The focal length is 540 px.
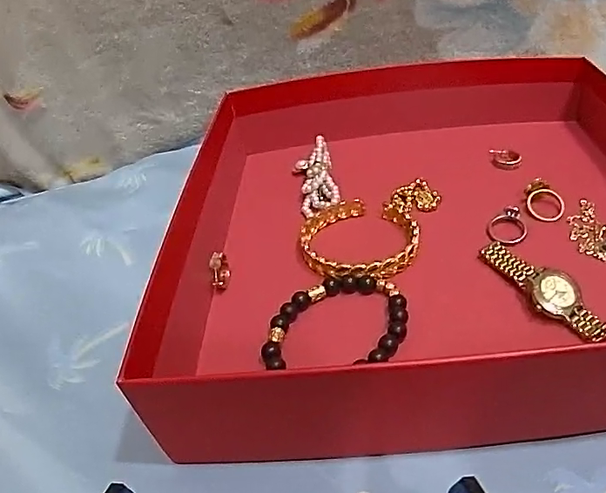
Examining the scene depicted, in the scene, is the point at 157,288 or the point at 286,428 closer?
the point at 286,428

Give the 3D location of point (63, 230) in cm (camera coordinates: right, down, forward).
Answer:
(-16.0, -1.5, 33.7)

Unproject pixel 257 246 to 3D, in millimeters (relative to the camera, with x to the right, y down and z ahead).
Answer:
(-24, 0, 278)

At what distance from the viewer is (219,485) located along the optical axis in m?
0.17

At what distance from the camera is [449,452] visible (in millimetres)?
166

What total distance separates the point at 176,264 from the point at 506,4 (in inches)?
12.22

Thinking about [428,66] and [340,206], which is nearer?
[340,206]

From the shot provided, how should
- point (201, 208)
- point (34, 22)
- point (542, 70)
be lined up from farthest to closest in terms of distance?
point (34, 22), point (542, 70), point (201, 208)

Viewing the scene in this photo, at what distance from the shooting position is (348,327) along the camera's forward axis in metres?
0.22

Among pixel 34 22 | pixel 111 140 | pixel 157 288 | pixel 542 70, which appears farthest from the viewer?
pixel 111 140

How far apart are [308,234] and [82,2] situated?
26.7cm

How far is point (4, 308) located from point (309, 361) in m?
0.19

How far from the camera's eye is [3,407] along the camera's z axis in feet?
0.70

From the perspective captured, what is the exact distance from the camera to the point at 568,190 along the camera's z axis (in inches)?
10.78

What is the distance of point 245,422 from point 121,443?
0.214 feet

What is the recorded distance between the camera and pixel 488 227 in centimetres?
25.9

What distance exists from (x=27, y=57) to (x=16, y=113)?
0.06 meters

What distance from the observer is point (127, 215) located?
0.34 metres

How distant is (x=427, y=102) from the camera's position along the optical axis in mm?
338

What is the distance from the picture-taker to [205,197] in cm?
26.6

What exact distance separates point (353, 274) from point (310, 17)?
0.23 metres

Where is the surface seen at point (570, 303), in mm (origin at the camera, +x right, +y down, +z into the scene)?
(111, 20, 202)

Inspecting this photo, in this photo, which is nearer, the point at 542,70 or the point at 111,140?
the point at 542,70
